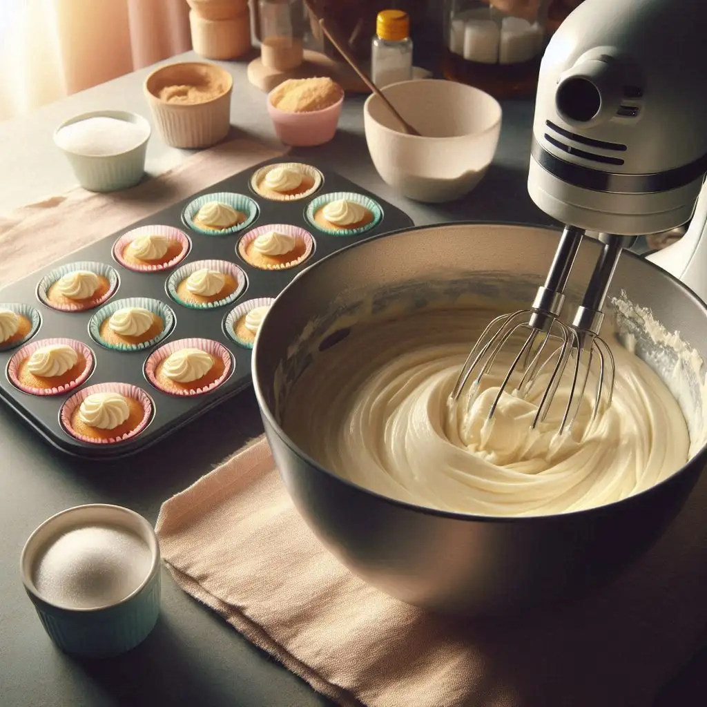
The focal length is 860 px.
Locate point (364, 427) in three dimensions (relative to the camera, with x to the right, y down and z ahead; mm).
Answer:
(8, 58, 673)

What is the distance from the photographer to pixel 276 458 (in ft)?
1.83

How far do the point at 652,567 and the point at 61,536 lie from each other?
0.45 metres

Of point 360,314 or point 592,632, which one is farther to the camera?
point 360,314

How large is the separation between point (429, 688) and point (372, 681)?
0.13ft

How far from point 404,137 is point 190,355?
0.38m

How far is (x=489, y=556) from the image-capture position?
0.49m

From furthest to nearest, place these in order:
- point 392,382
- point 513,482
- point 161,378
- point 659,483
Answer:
point 161,378 > point 392,382 > point 513,482 > point 659,483

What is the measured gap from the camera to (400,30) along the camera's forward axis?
3.83ft

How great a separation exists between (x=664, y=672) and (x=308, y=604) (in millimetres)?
259

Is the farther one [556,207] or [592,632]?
[592,632]

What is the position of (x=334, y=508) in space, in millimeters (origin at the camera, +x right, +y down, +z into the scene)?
(-11, 92, 512)

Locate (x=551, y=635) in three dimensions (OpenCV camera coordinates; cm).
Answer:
(14, 20, 62)

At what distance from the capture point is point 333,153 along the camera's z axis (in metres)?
1.21

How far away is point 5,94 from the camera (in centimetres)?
171

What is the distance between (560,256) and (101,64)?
57.0 inches

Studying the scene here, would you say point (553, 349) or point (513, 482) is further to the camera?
point (553, 349)

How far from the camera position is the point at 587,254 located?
72 centimetres

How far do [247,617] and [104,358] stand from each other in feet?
1.13

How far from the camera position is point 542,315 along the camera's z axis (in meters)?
0.59

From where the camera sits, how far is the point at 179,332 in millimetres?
913

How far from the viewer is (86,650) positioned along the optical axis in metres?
0.62

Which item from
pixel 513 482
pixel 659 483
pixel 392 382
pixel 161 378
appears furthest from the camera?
pixel 161 378
